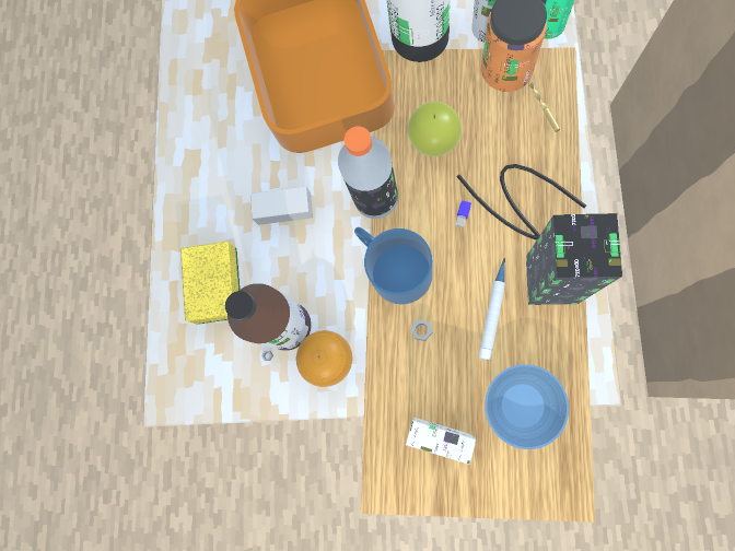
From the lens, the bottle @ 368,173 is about 669 millimetres away.
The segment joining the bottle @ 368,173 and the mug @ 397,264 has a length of 168 millimetres.
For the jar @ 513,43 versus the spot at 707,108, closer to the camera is the jar @ 513,43.
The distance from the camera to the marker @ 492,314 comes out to 753 millimetres.
